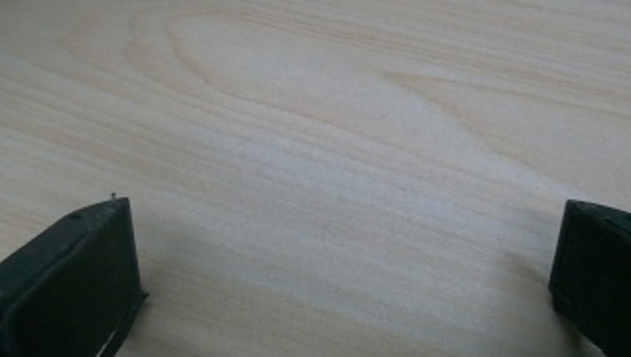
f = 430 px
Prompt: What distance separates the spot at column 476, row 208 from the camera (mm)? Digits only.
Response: 107

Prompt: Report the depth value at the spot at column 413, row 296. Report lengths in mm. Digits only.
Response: 96

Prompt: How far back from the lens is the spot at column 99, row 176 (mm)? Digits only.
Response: 109

